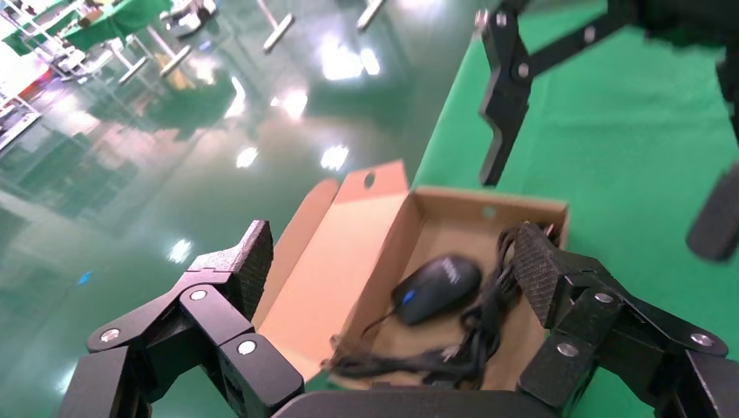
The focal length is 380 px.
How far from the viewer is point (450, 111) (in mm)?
627

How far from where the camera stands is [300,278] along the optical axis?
521 mm

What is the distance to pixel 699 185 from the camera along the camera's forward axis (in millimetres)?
395

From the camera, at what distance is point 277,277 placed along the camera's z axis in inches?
21.33

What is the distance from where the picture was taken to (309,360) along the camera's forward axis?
1.430 feet

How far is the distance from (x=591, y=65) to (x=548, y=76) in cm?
5.8

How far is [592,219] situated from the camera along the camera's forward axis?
42.0cm

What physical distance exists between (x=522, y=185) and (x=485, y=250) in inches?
4.11

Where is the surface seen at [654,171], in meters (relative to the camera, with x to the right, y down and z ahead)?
(0.320, -0.048, 0.424)

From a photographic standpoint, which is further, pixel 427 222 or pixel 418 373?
pixel 427 222

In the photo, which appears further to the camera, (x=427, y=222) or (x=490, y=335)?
(x=427, y=222)

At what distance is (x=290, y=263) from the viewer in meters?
0.55

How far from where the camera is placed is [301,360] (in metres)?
0.44

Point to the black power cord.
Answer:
(474,336)

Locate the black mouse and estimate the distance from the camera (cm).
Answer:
(436, 287), 41.0 cm

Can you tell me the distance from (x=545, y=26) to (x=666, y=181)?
1.251 ft

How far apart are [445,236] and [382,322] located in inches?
5.24

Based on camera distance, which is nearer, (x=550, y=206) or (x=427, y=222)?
(x=550, y=206)

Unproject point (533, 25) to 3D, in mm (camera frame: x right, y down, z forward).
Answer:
(293, -338, 675)
